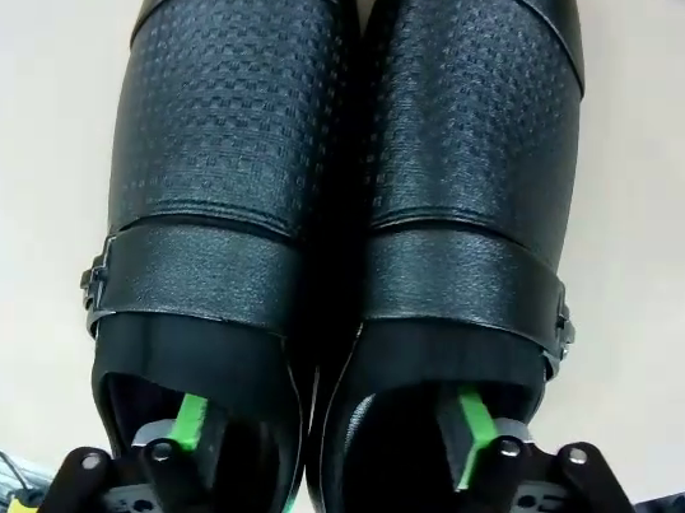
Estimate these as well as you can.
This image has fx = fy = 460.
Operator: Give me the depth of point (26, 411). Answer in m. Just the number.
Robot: 0.229
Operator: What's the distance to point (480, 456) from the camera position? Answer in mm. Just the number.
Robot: 89
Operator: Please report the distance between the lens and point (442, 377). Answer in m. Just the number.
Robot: 0.096
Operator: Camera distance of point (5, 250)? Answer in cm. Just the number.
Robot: 19.1
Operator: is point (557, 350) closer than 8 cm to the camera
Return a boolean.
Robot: false
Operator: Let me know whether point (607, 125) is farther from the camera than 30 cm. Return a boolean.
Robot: false
